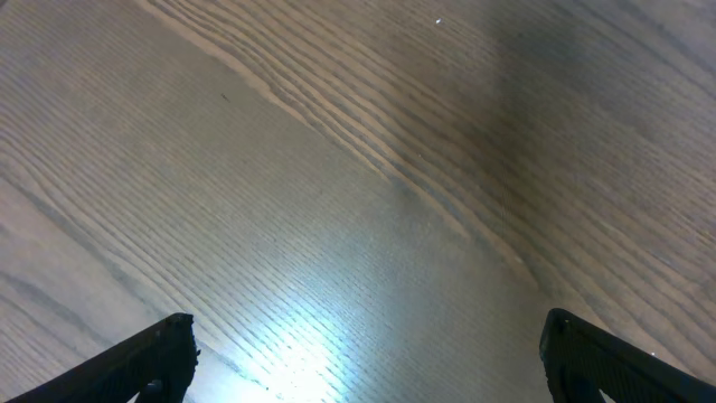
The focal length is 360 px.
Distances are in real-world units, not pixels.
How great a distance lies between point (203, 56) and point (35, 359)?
28.2 centimetres

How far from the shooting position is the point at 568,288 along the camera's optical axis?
0.272 m

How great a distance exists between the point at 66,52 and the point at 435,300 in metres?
0.369

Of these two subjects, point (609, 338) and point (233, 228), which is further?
point (233, 228)

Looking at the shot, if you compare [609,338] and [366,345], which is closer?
[609,338]

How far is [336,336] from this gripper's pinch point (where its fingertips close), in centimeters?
19.7

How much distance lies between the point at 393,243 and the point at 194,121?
18.9 cm

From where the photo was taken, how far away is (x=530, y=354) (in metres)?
0.270

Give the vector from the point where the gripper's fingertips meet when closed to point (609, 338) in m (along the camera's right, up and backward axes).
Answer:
(0.053, 0.005, 0.021)

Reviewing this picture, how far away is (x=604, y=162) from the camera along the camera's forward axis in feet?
0.904

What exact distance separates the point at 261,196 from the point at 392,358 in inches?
6.35

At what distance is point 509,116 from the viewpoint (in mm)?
282

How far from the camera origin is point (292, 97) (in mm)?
292

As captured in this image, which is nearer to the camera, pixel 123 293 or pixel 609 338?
pixel 609 338

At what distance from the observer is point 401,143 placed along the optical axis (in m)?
0.285

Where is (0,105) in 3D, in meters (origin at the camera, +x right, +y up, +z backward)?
(-0.305, 0.082, -0.306)

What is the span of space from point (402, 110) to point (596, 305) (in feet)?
0.684

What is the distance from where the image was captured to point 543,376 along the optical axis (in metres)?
0.268

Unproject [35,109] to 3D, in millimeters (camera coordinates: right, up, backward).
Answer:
(-275, 79, -304)

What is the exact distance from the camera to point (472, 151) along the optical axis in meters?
0.281

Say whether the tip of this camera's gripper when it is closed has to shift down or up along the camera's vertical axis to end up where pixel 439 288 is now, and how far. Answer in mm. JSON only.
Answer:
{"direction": "down", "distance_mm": 32}

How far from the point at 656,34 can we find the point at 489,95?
0.450ft

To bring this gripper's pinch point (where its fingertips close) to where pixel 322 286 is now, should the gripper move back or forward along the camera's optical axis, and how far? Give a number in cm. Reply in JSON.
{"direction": "forward", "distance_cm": 18.6}

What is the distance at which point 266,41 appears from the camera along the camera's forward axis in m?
0.296

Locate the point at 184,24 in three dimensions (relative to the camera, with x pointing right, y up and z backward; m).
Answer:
(-0.147, 0.149, -0.301)
